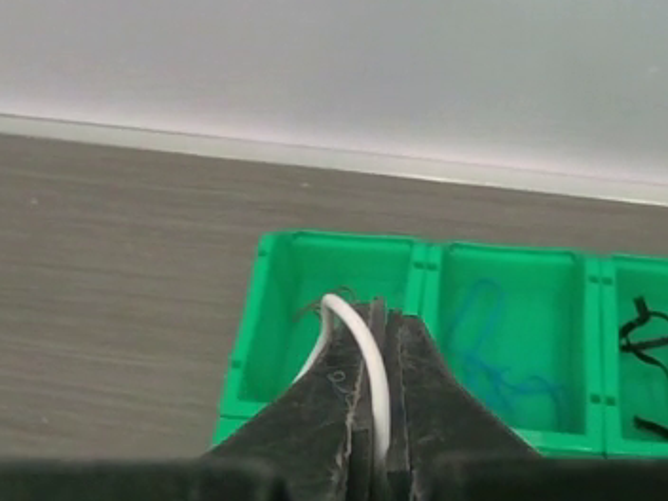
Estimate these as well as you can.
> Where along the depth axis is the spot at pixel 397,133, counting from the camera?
It's roughly 73.1 centimetres from the lens.
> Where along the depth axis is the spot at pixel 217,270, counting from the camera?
It's roughly 69.1 centimetres from the lens.
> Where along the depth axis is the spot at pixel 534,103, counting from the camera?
It's roughly 66.5 centimetres from the lens.
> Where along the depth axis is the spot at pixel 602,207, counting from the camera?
It's roughly 68.9 centimetres from the lens.
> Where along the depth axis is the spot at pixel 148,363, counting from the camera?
It's roughly 64.9 centimetres from the lens.
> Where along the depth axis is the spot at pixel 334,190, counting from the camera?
It's roughly 72.6 centimetres from the lens.
